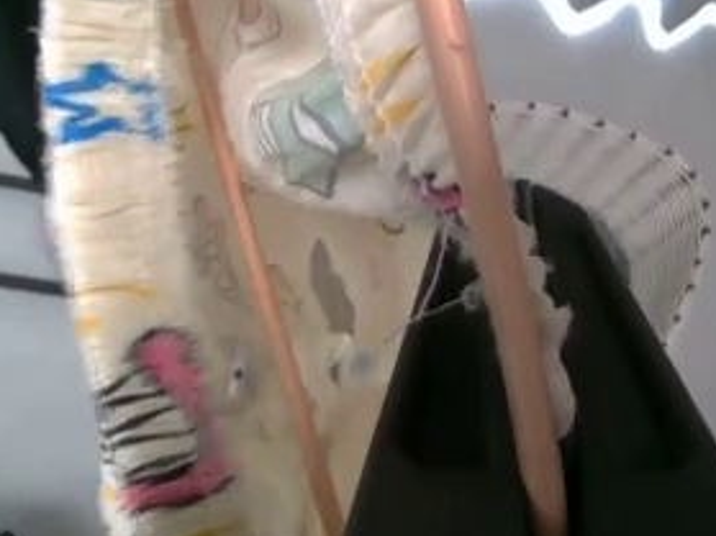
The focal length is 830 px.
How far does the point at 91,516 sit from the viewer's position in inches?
42.35

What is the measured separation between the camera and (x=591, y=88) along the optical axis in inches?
54.98

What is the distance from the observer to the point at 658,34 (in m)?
1.45

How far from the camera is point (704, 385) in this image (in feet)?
4.13

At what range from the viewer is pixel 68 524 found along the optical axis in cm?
106.4

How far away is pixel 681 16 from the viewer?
144.1 centimetres
